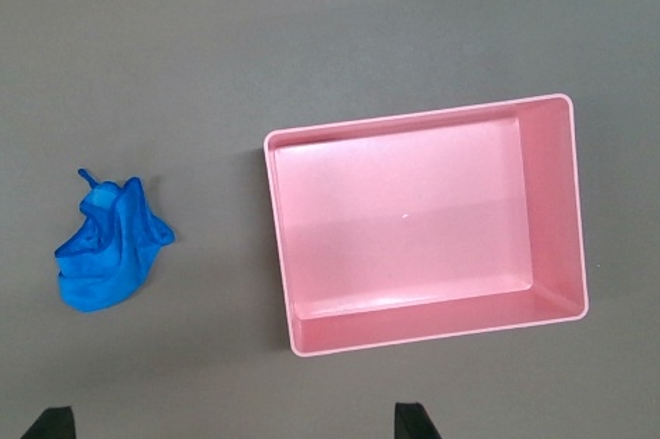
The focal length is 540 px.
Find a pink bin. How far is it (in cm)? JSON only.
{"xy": [430, 223], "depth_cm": 65.7}
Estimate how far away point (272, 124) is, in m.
0.65
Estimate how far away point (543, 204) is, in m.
0.63
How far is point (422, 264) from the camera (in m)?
0.66
